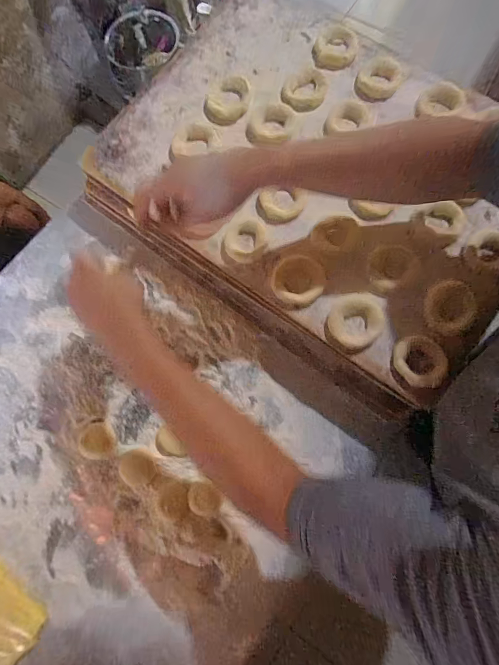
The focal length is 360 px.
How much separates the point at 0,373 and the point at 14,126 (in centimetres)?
149.0

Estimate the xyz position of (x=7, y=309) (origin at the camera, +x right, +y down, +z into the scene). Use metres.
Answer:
(-0.383, -0.036, 0.568)

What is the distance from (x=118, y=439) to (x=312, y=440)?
0.916 ft

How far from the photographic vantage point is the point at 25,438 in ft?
1.735

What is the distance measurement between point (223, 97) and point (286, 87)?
0.095m

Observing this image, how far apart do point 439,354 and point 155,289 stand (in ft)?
1.355

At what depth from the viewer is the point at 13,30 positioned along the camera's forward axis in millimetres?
1292

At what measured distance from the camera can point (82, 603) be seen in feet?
1.565

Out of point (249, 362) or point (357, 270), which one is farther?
point (249, 362)

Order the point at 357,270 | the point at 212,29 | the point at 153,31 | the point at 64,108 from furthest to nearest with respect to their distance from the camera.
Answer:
1. the point at 64,108
2. the point at 153,31
3. the point at 212,29
4. the point at 357,270

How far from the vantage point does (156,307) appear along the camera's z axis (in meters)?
0.563

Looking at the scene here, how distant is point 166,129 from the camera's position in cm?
53.4

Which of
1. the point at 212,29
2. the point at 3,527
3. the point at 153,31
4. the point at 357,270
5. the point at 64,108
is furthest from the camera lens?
the point at 64,108

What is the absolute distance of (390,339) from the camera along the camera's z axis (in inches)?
17.28

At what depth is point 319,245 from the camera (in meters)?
0.465

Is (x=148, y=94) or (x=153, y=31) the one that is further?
(x=153, y=31)

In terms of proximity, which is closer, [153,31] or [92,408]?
[92,408]

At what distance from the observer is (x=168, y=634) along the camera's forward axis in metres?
0.460

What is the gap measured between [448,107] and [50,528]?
0.815 metres

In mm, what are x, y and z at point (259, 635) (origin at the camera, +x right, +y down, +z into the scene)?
(13, 384, 454)

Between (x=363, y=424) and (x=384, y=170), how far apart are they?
1.058 feet

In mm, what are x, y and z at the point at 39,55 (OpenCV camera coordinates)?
(-817, -1078, 1392)

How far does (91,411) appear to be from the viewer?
52.8 centimetres
